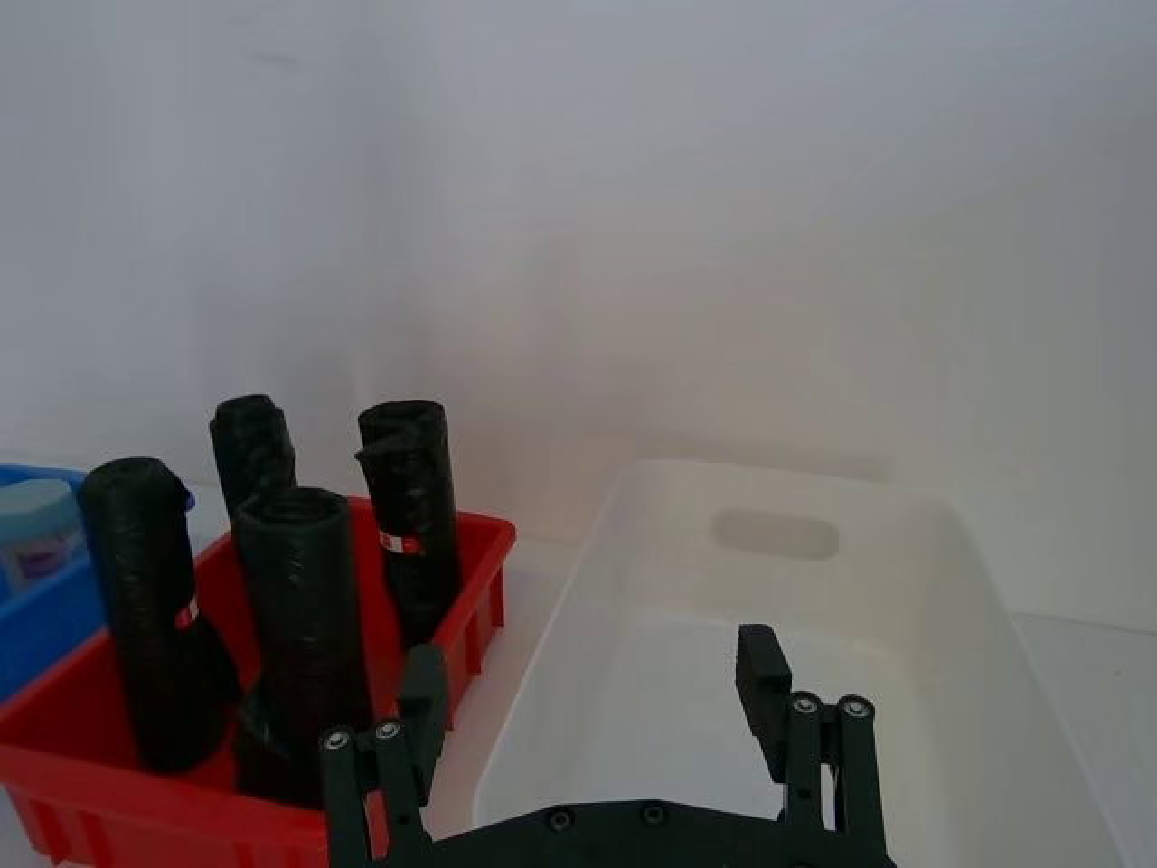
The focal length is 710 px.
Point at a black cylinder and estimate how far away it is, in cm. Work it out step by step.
Pixel: (404, 456)
Endpoints: (378, 526), (454, 518)
Size in the image = sqrt((454 - 378)^2 + (526 - 518)^2) = 76 px
True size: about 4.2 cm
Depth = focal length * true size / size in the image = 710 * 4.2 / 76 = 39.2 cm
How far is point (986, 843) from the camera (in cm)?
30.0
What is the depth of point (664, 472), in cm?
45.7
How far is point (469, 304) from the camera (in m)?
0.522
